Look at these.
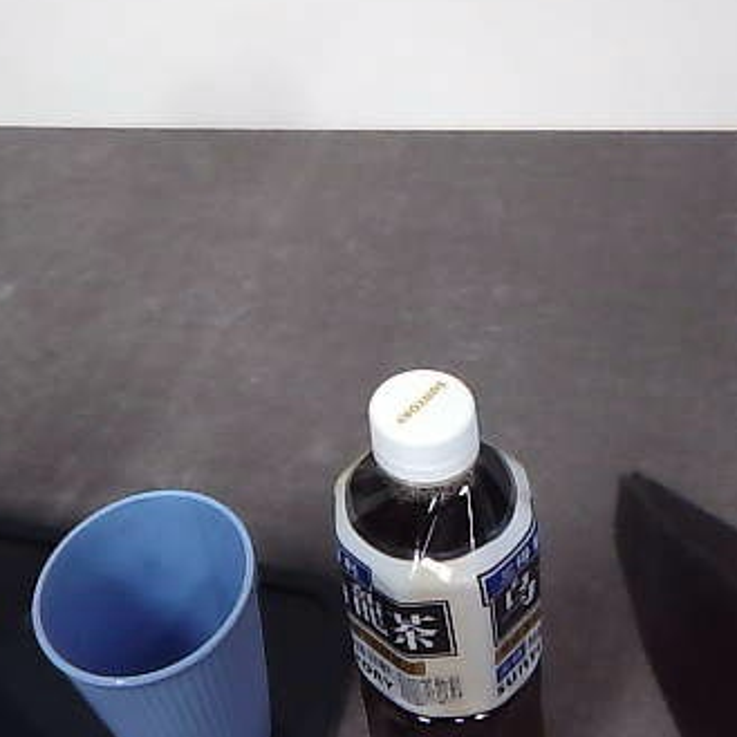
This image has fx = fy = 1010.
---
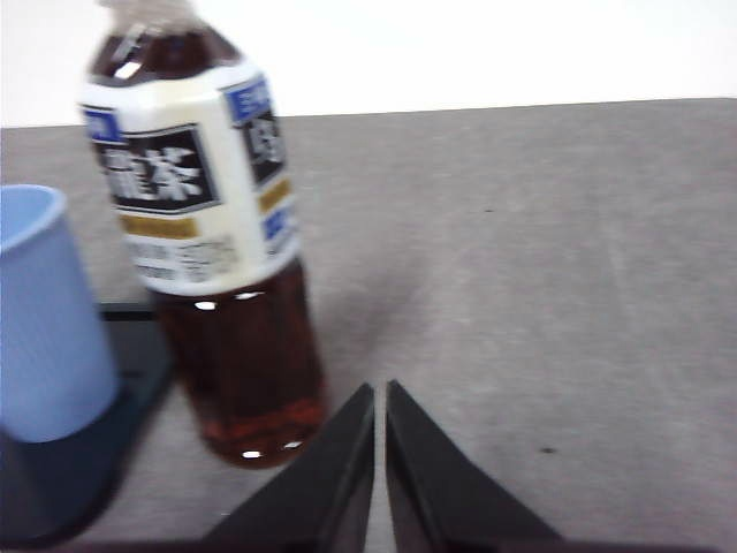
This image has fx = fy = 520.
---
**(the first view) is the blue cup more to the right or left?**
left

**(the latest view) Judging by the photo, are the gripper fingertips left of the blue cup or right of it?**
right

